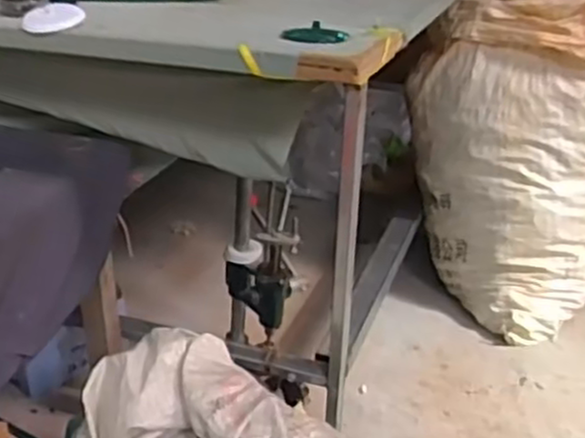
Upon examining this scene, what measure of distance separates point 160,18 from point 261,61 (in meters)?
0.267

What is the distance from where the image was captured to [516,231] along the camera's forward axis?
4.790 ft

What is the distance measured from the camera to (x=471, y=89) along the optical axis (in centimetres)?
142.0

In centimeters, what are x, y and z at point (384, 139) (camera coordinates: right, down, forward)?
(28.8, -24.8, 237.1)

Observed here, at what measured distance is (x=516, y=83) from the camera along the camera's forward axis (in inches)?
55.09

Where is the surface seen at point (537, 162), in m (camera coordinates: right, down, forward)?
(0.453, -0.101, 1.398)

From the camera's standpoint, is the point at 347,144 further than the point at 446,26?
No

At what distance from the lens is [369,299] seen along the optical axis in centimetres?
125.8

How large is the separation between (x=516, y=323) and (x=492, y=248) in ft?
0.517

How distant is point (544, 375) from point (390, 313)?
13.54 inches

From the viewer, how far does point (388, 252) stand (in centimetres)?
140.7

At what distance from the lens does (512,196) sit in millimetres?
1456

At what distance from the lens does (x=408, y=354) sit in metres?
1.439

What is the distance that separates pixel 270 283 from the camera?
48.60 inches

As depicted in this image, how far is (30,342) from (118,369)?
11.4cm

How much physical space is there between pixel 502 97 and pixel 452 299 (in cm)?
44.9

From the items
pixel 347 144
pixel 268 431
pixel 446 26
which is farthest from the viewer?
pixel 446 26

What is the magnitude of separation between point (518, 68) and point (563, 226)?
318mm

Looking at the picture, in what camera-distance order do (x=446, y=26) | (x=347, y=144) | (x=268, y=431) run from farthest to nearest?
(x=446, y=26) → (x=347, y=144) → (x=268, y=431)

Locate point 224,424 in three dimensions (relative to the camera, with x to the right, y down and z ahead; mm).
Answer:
(-80, 239, 816)

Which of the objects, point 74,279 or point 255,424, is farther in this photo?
point 74,279

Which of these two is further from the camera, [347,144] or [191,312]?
[191,312]

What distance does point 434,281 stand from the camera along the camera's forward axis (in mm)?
1663
